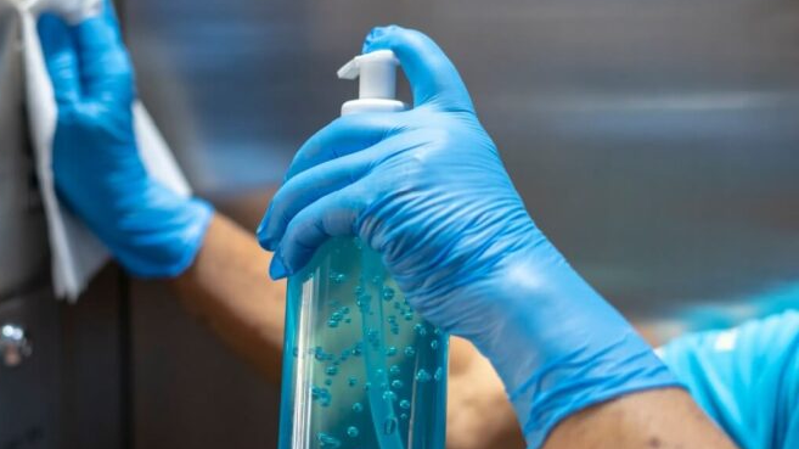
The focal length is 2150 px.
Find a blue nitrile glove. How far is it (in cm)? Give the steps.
Pixel: (460, 243)
Edge pixels: (337, 121), (613, 397)
Size in the image = √((613 − 337)² + (397 − 121)²) = 390 px
Real size ≈ 16.1 cm
Distance = focal length × real size ÷ size in the image = 2150 × 16.1 ÷ 390 = 88.8 cm
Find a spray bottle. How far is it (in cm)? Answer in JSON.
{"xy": [359, 386], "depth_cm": 90.4}
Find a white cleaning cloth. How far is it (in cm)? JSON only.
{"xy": [74, 4], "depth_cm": 110.8}
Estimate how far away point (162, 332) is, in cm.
124.8
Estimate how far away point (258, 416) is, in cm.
122.7
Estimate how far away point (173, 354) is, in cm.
124.8
